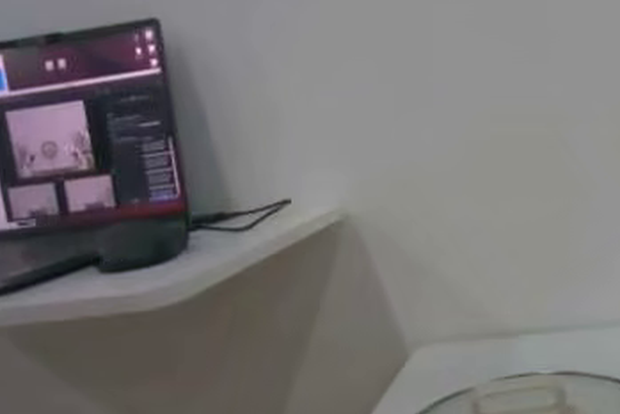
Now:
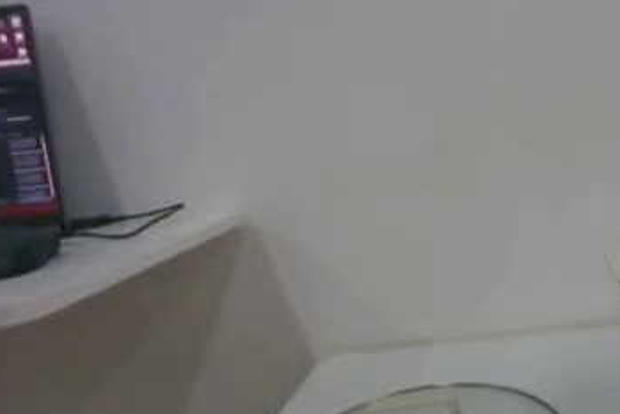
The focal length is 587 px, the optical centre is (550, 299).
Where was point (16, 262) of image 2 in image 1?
[155, 252]
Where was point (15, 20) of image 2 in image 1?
[148, 33]
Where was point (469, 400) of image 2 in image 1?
[572, 387]
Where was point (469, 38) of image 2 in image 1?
[563, 25]
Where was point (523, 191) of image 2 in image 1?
[615, 177]
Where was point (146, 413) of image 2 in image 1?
[256, 398]
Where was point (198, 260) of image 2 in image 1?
[303, 253]
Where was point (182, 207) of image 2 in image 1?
[289, 202]
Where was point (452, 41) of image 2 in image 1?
[545, 30]
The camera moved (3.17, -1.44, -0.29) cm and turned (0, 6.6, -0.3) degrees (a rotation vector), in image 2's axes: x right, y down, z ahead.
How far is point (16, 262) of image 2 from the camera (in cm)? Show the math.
In image 1: (155, 252)
Lens distortion: too large to triangulate
Estimated depth ~ 51.3 cm
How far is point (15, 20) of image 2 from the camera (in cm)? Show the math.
In image 1: (148, 33)
Lens distortion: small
Without the rotation = (148, 33) rotated by (0, -6.6, 0.3) degrees = (41, 6)
Parallax in x = 41 - 15 = 26 px
Pixels from centre = 41 - 550 = -509 px
Depth = (focal length * move right - pixels from centre * move ahead) / parallax = (587 * 3.17 - (-509) * (-0.29)) / 26 = (1860.79 - 147.61) / 26 = 1713.18 / 26 = 65.9 cm
